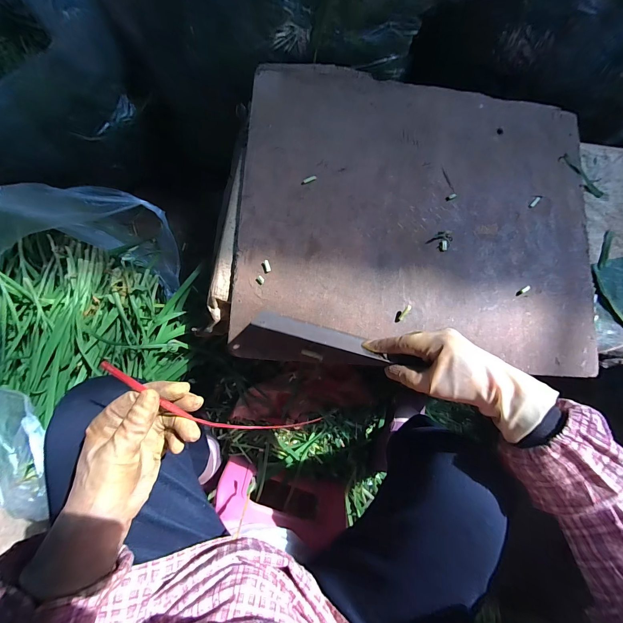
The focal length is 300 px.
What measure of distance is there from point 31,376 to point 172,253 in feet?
1.083

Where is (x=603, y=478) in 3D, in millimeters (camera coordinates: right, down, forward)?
(244, 140, 250)

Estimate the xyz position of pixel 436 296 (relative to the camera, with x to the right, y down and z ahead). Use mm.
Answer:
(180, -22, 432)

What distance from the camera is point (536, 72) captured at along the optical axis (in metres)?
0.552

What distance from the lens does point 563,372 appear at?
421 mm

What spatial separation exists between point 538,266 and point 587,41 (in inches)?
16.40

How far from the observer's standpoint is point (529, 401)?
28.7 cm

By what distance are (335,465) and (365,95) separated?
731 millimetres

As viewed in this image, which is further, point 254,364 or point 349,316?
point 254,364

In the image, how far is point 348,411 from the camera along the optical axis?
0.688 m

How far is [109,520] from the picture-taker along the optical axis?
25.5 cm

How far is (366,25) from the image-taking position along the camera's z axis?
0.492 m

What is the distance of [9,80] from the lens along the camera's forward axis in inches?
19.05

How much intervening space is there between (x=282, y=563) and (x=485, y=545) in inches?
8.52

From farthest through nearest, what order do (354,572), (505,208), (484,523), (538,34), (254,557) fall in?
(538,34), (505,208), (354,572), (254,557), (484,523)

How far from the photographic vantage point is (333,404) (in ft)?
2.235

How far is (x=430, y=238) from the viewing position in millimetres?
445

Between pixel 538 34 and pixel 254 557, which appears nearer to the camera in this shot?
pixel 254 557

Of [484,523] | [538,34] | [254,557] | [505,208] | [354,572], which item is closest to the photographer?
[484,523]

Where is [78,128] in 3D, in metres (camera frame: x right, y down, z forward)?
(-0.468, -0.368, 0.600)

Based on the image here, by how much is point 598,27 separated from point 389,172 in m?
0.430

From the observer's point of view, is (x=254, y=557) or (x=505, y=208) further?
(x=505, y=208)

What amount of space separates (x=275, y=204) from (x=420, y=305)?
26.1 centimetres
